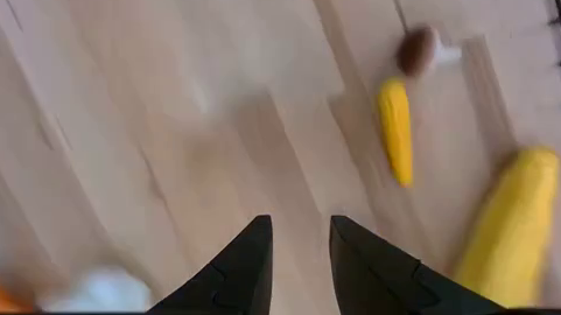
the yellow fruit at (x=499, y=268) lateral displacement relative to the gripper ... 12.0 centimetres to the right.
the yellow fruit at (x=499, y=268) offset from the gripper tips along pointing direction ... 8.9 centimetres.
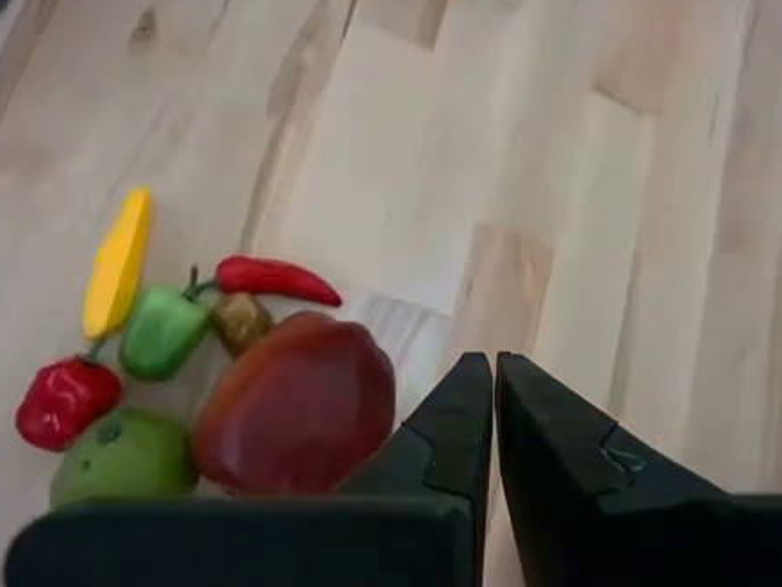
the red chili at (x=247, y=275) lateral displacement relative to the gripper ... 9.1 centimetres to the left.
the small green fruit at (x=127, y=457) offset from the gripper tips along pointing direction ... 6.2 centimetres.
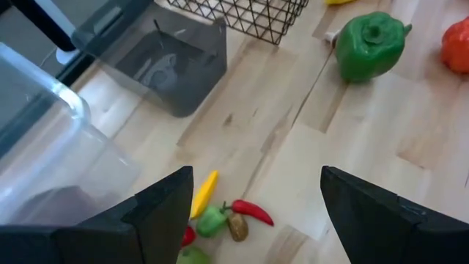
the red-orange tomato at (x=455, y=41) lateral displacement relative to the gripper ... 28.1 centimetres to the right.
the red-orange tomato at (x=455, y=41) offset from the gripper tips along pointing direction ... 24.2 centimetres.
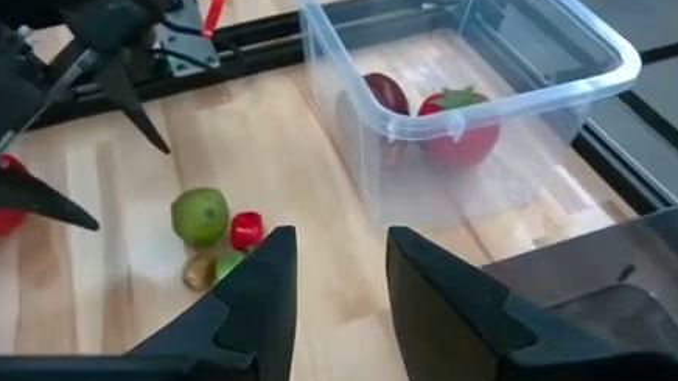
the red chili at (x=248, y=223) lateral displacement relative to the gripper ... 5.6 centimetres to the left.
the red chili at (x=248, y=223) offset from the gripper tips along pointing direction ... 26.0 centimetres.
